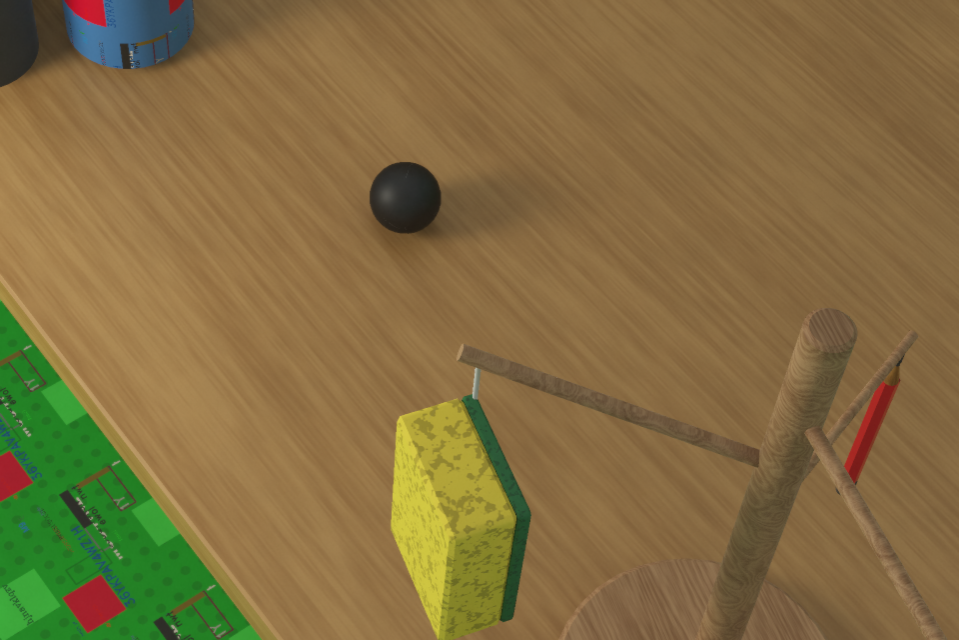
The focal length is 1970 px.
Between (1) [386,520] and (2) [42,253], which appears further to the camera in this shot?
(2) [42,253]

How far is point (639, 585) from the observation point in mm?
1042

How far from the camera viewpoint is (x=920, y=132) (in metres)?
1.257

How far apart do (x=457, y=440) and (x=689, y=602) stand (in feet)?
0.906

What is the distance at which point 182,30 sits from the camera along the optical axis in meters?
1.240

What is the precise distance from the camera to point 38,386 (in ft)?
7.116

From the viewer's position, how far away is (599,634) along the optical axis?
1024mm

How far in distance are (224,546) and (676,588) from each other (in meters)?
0.242

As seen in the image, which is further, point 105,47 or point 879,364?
point 105,47

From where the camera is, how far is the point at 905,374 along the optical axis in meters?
1.148

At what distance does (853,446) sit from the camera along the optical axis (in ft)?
3.248

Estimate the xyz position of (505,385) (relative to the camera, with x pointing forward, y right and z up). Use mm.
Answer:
(1126, 15, -37)

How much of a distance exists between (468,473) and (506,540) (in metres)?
0.032

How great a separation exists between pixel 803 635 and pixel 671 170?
32.7 centimetres

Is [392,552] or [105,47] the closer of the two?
[392,552]

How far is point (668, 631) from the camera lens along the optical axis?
102.7 cm

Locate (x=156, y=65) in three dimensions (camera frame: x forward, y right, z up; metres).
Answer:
(1.249, -0.205, 0.161)

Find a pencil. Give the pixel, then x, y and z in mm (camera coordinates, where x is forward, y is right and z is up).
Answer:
[871,424], at (966, 192, -51)
